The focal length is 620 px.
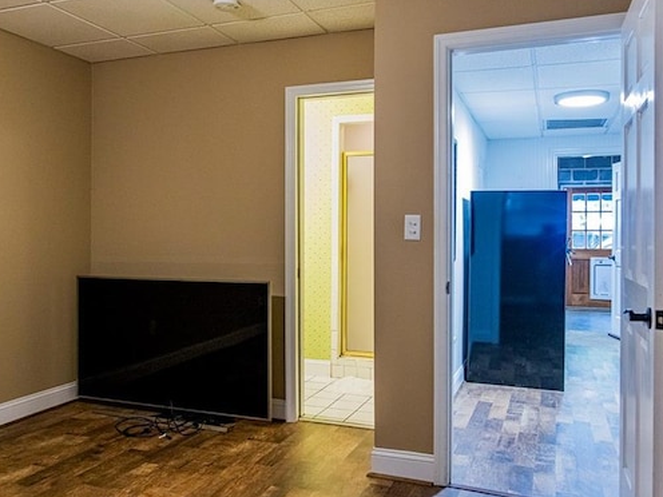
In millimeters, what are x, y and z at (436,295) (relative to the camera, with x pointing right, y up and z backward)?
(484, -220, -2889)

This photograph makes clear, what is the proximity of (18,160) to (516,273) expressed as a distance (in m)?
3.72

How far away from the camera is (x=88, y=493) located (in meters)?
2.67

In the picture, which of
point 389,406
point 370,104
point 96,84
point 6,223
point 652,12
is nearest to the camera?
point 652,12

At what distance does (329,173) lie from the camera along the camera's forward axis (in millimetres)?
5222

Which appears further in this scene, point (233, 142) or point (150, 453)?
point (233, 142)

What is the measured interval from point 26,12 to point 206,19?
0.98 m

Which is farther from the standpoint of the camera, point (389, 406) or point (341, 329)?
point (341, 329)

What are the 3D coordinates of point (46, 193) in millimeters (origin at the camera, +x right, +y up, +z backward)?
(-1866, 363, -3954)

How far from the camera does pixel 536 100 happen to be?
5539 mm

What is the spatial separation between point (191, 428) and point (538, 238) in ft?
9.94

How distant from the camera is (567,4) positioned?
2.71 meters

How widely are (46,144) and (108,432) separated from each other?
1889 millimetres

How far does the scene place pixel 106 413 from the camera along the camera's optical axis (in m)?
3.91

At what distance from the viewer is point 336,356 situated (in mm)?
5206

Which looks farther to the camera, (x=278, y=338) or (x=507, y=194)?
(x=507, y=194)

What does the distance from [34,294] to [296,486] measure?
2189 millimetres

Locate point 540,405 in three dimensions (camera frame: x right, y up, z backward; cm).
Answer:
(147, -111, -442)

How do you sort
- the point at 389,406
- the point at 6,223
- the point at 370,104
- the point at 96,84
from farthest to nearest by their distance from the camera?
the point at 370,104, the point at 96,84, the point at 6,223, the point at 389,406

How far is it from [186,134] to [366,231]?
73.5 inches

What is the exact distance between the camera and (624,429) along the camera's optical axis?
2.53m

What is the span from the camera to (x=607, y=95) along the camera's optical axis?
5352mm

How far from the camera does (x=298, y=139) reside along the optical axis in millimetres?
3855
